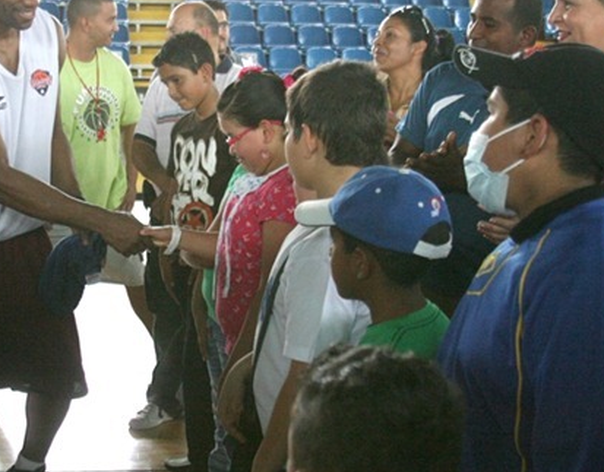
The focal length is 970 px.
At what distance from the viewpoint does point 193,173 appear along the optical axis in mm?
3390

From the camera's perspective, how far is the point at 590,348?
1325mm

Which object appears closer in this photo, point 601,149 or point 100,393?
point 601,149

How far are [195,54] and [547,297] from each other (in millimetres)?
2368

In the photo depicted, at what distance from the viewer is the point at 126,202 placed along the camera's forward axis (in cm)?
462

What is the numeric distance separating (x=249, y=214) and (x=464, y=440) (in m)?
1.04

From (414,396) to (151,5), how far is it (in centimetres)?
1192

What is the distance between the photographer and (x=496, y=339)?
141 centimetres

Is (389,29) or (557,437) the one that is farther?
(389,29)

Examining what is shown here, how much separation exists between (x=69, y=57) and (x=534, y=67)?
3.17 metres

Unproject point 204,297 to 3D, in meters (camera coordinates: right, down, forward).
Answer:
(-0.29, 0.18, 2.86)

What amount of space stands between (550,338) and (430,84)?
5.28ft

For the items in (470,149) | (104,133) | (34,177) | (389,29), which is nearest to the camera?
(470,149)

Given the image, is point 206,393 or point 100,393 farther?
point 100,393

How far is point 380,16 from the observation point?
12.0 m

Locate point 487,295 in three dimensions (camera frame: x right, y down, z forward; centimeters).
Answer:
(28, 9, 147)

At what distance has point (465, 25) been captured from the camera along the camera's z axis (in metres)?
11.8

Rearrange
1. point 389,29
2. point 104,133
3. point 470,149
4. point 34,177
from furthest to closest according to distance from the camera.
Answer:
point 104,133, point 389,29, point 34,177, point 470,149

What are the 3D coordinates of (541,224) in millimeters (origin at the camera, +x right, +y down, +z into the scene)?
(361, -18, 1447)

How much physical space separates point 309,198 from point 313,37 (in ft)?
31.4

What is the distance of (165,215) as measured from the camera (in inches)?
153

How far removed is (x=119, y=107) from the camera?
4.41 m

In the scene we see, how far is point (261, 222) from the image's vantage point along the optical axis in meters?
2.33
